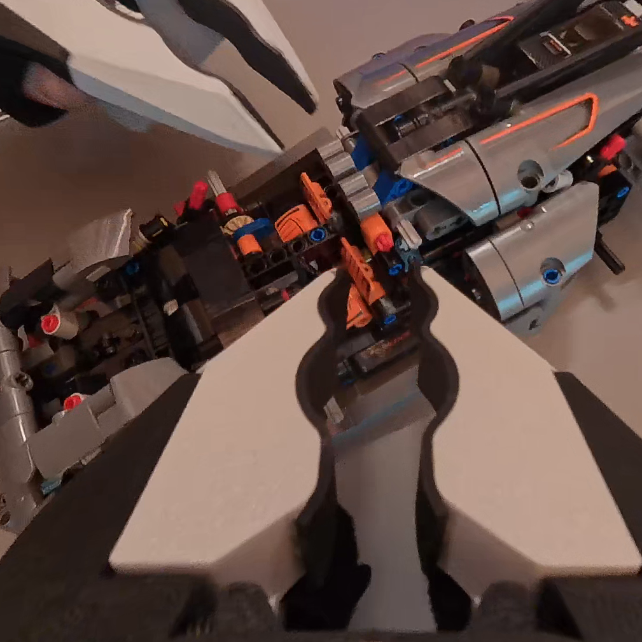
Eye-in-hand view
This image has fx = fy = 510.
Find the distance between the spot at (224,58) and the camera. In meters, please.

The depth is 0.279 meters.

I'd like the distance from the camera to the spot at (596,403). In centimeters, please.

Around 8.3 centimeters.

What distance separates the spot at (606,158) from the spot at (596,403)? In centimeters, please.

Looks like 10.6 centimeters.

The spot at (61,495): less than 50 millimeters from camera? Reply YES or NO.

NO

